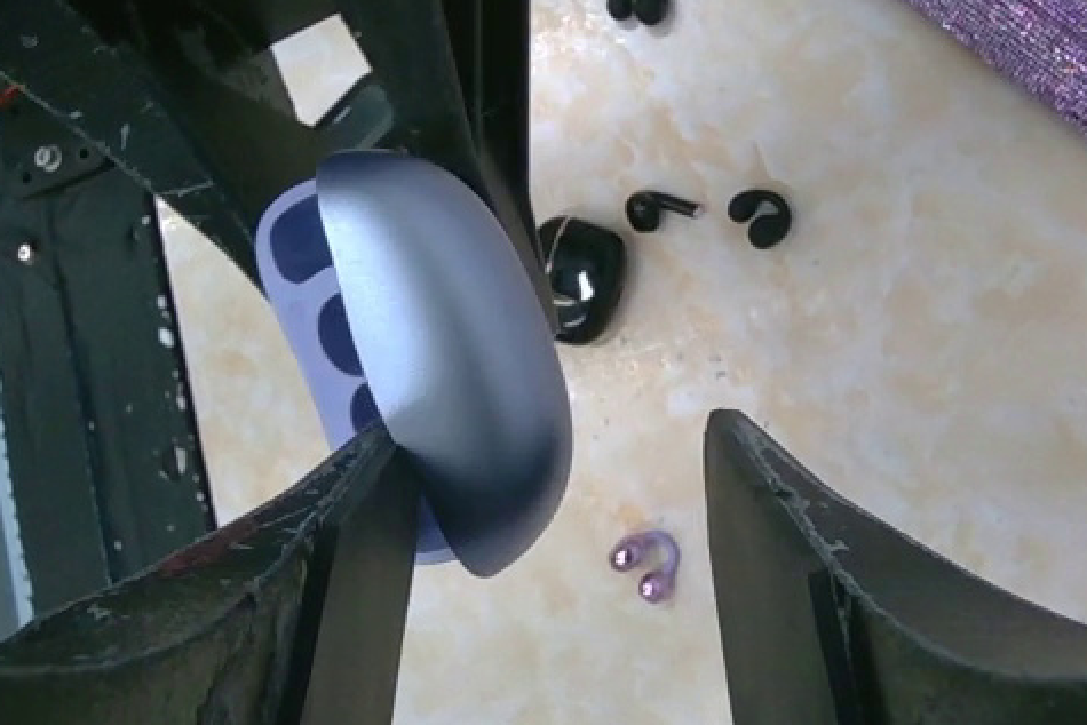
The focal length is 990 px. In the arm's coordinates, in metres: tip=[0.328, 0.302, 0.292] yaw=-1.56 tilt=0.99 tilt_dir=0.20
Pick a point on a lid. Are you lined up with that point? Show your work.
Lid: pixel (456, 355)
Where the gripper would land if lowered straight down: (564, 429)
Offset right in the picture ≈ -0.007 m
Offset up in the picture ≈ 0.011 m
Picture right, in the arm's axes = (cos(yaw), sin(yaw)) = (cos(-1.56), sin(-1.56)) = (0.011, -1.000)
Picture up, in the arm's axes = (-sin(yaw), cos(yaw)) = (1.000, 0.011)
Move = offset right × picture right + offset up × picture up = -0.007 × (0.011, -1.000) + 0.011 × (1.000, 0.011) = (0.011, 0.007) m
Target = tip + move = (0.328, 0.302) + (0.011, 0.007) = (0.339, 0.309) m
Distance to move = √(0.011² + 0.007²) = 0.013 m
Lined up (within 0.02 m)? 0.013 < 0.02, so yes
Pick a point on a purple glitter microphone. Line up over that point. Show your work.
Purple glitter microphone: pixel (1017, 1)
Where the gripper would land if lowered straight down: (564, 429)
Offset right in the picture ≈ 0.101 m
Offset up in the picture ≈ 0.147 m
Picture right, in the arm's axes = (cos(yaw), sin(yaw)) = (cos(-1.56), sin(-1.56)) = (0.011, -1.000)
Picture up, in the arm's axes = (-sin(yaw), cos(yaw)) = (1.000, 0.011)
Move = offset right × picture right + offset up × picture up = 0.101 × (0.011, -1.000) + 0.147 × (1.000, 0.011) = (0.148, -0.099) m
Target = tip + move = (0.328, 0.302) + (0.148, -0.099) = (0.476, 0.203) m
Distance to move = √(0.148² + (-0.099)²) = 0.178 m
Lined up before moving (within 0.02 m)? 0.178 ≥ 0.02, so no
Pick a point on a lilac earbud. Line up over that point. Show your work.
Lilac earbud: pixel (651, 566)
Where the gripper would land if lowered straight down: (564, 429)
Offset right in the picture ≈ -0.048 m (measured parallel to the ground, though from here the point appears right of the landing spot)
Offset up in the picture ≈ -0.068 m
Picture right, in the arm's axes = (cos(yaw), sin(yaw)) = (cos(-1.56), sin(-1.56)) = (0.011, -1.000)
Picture up, in the arm's axes = (-sin(yaw), cos(yaw)) = (1.000, 0.011)
Move = offset right × picture right + offset up × picture up = -0.048 × (0.011, -1.000) + (-0.068) × (1.000, 0.011) = (-0.069, 0.047) m
Target = tip + move = (0.328, 0.302) + (-0.069, 0.047) = (0.259, 0.349) m
Distance to move = √((-0.069)² + 0.047²) = 0.083 m
Lined up before moving (within 0.02 m)? 0.083 ≥ 0.02, so no
